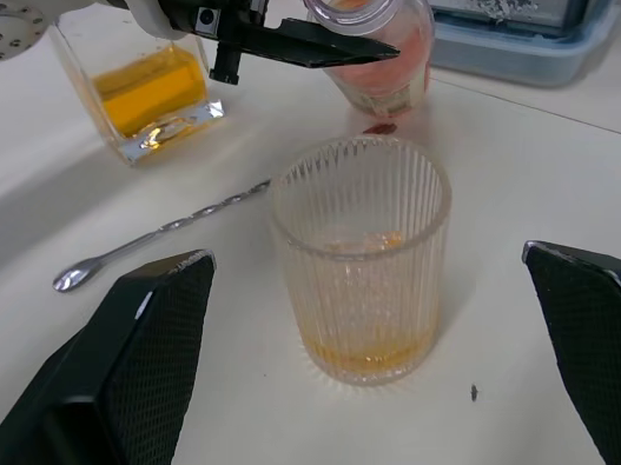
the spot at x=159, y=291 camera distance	7.3 cm
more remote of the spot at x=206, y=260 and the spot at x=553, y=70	The spot at x=553, y=70
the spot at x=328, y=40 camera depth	22.2 cm
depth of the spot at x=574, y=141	30.9 cm
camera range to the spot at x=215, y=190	32.0 cm
